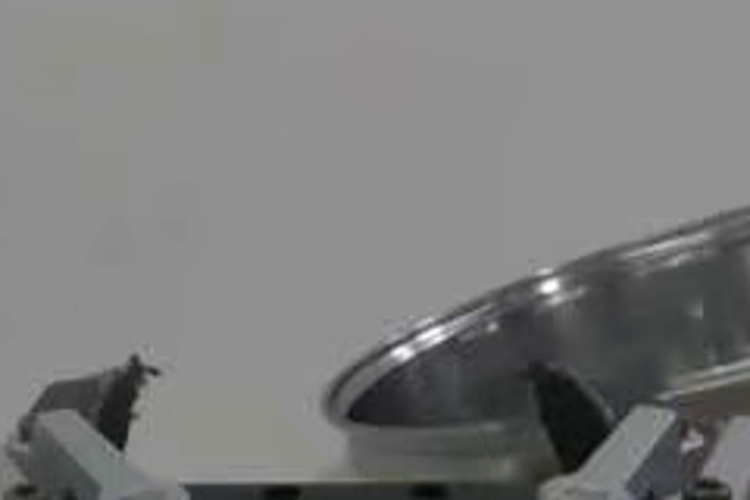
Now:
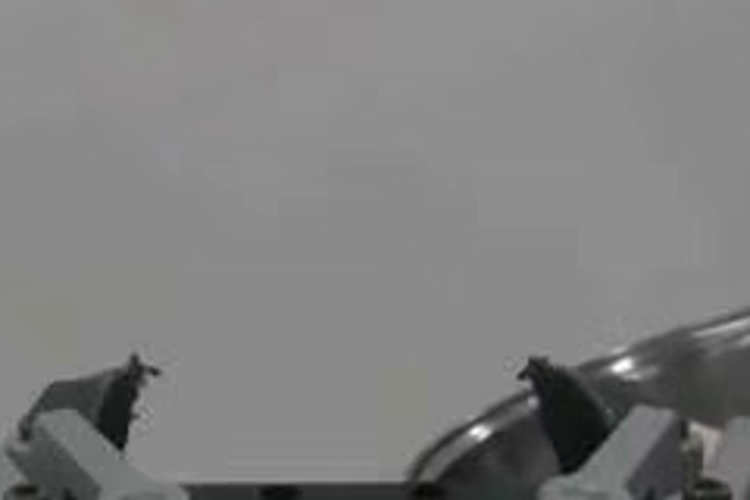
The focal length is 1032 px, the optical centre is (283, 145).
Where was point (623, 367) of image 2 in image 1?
[550, 287]
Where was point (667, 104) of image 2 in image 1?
[601, 27]
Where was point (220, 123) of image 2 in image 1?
[143, 38]
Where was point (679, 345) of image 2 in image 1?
[607, 266]
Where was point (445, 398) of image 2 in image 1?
[372, 321]
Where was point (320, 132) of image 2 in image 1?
[247, 50]
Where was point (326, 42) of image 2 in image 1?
out of view
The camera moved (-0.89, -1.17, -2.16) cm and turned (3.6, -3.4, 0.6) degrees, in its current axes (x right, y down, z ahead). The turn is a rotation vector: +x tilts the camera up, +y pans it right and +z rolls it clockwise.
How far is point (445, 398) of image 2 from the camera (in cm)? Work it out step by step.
Match in image 1: (372, 321)
Lens distortion: small
Without the rotation = (372, 321) rotated by (-3.6, 3.4, -0.6) degrees = (438, 389)
Shift in y = 389 - 398 = -9 px, too small to triangulate
Depth: about 70.4 cm
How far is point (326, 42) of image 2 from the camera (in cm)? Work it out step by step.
Match in image 1: out of view, so can't triangulate
Depth: about 72.1 cm
